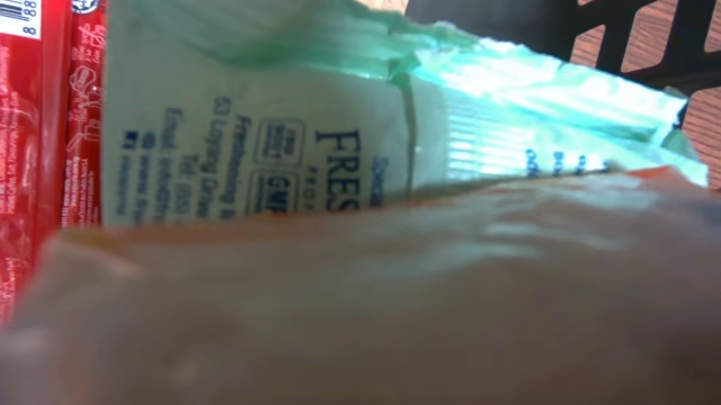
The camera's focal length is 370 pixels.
Prompt: Going by depth from the camera, is point (558, 43) the nearer one relative to point (43, 109)?
Response: No

Prompt: How far do you reckon point (558, 43) is from point (37, 129)? I need it in mm. Tell me briefly.
Response: The distance is about 172 millimeters.

Prompt: What's the z-distance of point (35, 29) from the camera? I need it in mm. Tell me briefly.
Response: Maybe 86 millimeters.

